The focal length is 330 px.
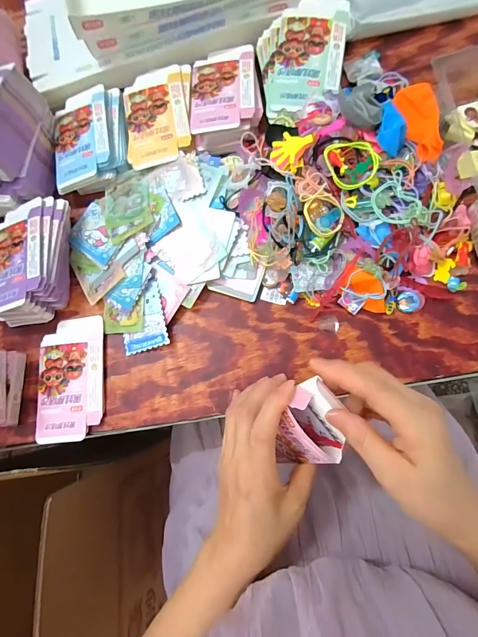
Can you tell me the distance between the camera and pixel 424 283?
0.393m

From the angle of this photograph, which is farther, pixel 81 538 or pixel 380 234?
pixel 81 538

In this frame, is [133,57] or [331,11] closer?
[331,11]

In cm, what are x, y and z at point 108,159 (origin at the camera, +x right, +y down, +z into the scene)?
(-17.4, -21.2, 44.5)

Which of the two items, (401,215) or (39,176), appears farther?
(39,176)

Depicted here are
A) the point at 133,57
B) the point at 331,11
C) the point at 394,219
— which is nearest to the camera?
the point at 394,219

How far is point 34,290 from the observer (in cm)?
40.0

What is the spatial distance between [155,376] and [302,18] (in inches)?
19.26

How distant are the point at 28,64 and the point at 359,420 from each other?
647 millimetres

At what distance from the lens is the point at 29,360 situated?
436 mm

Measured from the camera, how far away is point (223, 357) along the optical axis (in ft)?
1.348

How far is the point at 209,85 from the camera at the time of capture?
0.446 m

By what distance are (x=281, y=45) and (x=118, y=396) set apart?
490 millimetres

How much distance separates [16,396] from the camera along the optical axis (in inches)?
16.34

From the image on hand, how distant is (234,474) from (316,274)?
242 millimetres

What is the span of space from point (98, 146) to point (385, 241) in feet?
1.274

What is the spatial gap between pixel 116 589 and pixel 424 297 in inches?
23.60

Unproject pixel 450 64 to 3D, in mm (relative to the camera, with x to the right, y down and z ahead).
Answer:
(285, -343, 450)

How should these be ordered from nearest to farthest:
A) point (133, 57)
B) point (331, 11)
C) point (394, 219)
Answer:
1. point (394, 219)
2. point (331, 11)
3. point (133, 57)

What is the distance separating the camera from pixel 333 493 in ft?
1.222

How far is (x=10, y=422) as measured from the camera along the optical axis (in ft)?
1.313

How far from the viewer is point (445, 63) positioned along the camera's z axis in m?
0.449

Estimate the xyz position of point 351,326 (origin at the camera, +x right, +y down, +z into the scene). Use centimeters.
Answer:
(13.4, 1.0, 39.7)
